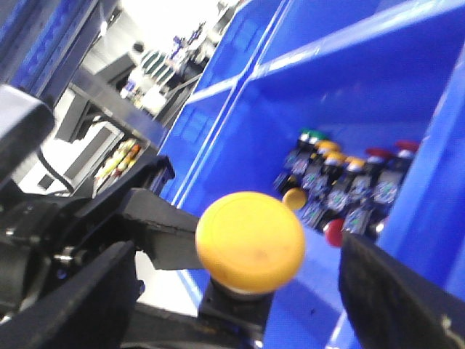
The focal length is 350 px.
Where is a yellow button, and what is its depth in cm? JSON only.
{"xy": [249, 236], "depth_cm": 11.5}
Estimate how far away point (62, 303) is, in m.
0.078
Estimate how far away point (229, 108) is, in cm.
60.0
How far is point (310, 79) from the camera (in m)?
0.477
